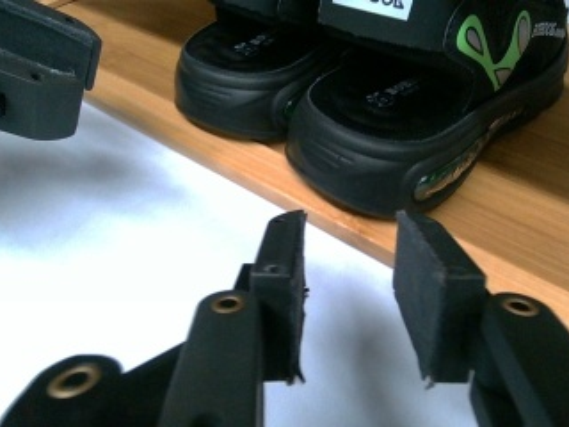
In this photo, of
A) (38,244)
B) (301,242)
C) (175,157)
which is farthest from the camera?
(175,157)

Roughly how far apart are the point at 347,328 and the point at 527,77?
5.44 inches

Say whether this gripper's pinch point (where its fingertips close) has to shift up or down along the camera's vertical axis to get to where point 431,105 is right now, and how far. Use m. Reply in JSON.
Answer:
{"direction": "up", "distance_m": 0.049}

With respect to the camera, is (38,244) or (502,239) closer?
(502,239)

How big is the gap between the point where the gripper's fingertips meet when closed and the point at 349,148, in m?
0.038

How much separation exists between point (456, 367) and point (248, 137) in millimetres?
135

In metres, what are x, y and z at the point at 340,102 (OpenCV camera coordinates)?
(0.022, -0.044, 0.150)

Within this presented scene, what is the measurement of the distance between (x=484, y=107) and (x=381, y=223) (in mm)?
62

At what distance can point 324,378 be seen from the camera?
0.403 ft

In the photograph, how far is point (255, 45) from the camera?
186 millimetres

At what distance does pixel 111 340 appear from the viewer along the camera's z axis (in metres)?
0.137

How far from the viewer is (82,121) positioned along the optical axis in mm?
217

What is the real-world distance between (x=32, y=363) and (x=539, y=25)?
230mm

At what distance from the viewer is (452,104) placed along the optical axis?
0.147 meters

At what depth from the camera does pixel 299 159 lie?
0.499ft

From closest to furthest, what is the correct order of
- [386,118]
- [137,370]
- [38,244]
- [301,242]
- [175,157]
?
[137,370], [301,242], [386,118], [38,244], [175,157]

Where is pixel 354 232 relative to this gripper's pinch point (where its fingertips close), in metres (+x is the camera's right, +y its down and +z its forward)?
(0.010, 0.001, 0.035)

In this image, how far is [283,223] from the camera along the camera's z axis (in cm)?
9.2

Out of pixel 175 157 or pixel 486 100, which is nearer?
pixel 486 100

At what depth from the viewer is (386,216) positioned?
0.468 feet

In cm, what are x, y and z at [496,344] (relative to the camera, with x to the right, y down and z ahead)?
(3.3, 2.1, 5.8)

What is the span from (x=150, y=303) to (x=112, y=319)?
13 millimetres

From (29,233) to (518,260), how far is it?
7.77 inches

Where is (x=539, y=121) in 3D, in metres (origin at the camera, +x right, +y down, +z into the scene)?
(0.131, -0.047, 0.188)

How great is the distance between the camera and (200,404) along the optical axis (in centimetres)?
4.9

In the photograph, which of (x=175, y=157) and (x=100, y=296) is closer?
(x=100, y=296)

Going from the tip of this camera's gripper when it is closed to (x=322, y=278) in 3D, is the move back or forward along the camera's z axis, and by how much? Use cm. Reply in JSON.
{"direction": "forward", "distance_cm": 3.4}
